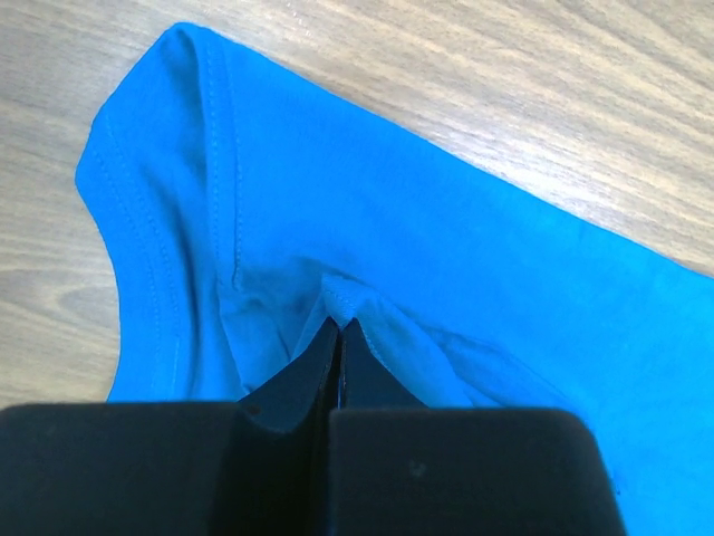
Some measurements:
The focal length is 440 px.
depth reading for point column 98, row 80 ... 0.14 m
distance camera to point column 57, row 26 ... 0.13 m
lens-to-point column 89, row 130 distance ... 0.14 m
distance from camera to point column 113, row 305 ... 0.16 m
